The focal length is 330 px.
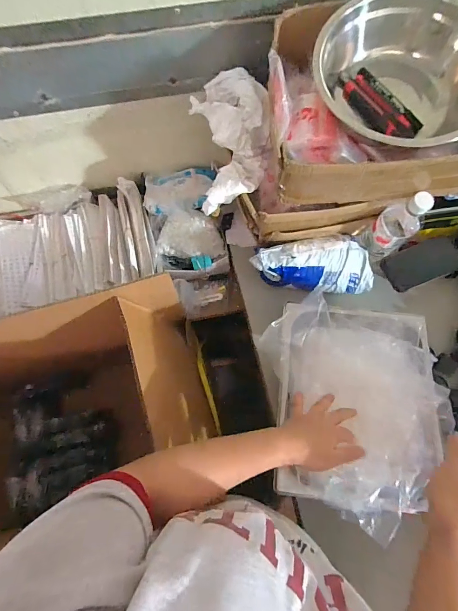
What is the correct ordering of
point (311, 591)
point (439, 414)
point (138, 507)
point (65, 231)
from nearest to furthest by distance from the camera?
1. point (311, 591)
2. point (138, 507)
3. point (439, 414)
4. point (65, 231)

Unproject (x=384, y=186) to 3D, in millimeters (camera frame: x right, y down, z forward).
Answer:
(245, -186, 519)

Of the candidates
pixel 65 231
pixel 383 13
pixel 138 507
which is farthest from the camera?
pixel 65 231

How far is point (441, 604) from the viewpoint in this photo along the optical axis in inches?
14.04

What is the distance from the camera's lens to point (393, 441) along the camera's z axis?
50.9 centimetres

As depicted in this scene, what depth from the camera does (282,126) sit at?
47.2cm

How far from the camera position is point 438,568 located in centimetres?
36.9

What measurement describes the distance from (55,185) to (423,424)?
878 mm

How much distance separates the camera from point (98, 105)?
0.629 metres

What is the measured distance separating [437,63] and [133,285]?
58.1cm

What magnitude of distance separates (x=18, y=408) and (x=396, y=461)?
79.3cm

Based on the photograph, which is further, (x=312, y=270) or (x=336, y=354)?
(x=312, y=270)

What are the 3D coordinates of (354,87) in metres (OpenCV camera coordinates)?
(0.197, -0.341, 0.515)

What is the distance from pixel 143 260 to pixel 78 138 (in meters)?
0.280

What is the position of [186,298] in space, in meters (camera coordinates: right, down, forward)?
(-0.092, -0.016, 0.714)

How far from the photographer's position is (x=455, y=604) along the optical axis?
0.350 metres

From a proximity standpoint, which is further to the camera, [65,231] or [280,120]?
[65,231]

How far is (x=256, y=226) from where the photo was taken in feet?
2.108

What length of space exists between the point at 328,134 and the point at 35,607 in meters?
0.589

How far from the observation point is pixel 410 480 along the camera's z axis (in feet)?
1.582

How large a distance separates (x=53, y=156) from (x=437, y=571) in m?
0.917

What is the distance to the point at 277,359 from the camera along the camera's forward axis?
57.1 centimetres
